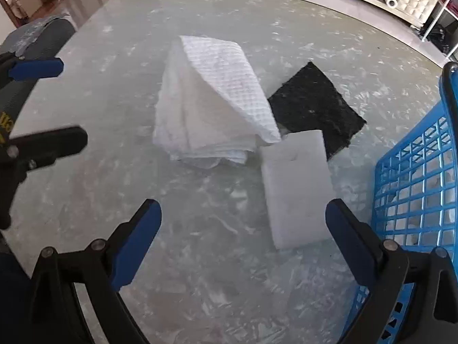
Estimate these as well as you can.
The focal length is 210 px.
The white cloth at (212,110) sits 15.9 cm from the camera.
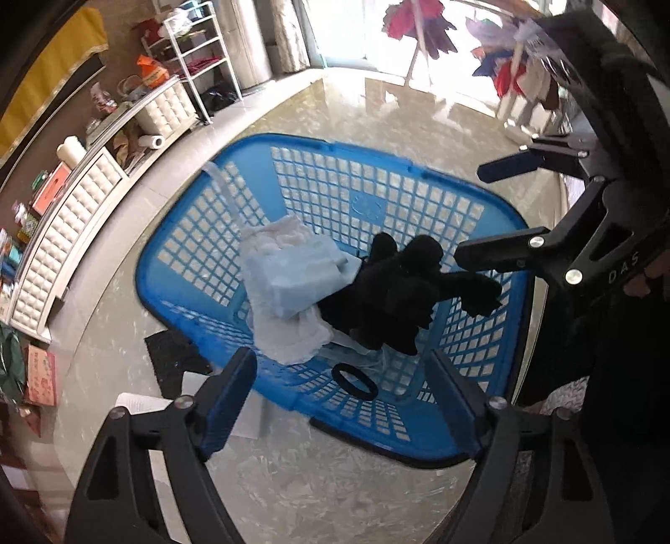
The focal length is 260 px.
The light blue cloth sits 19.9 cm from the camera.
